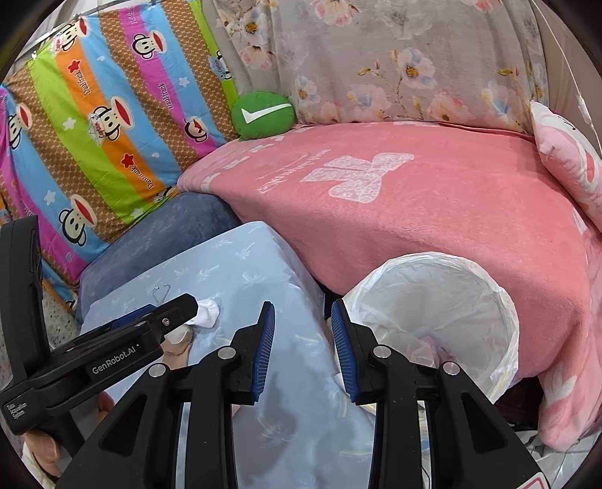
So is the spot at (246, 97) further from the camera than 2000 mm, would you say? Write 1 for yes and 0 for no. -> 0
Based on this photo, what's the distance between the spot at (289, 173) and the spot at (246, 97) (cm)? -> 84.6 cm
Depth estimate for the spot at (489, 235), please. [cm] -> 27.5 cm
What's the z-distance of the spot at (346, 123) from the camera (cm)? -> 94.6 cm
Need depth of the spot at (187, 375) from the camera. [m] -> 0.070 m
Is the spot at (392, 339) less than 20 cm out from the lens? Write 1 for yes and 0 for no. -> 0
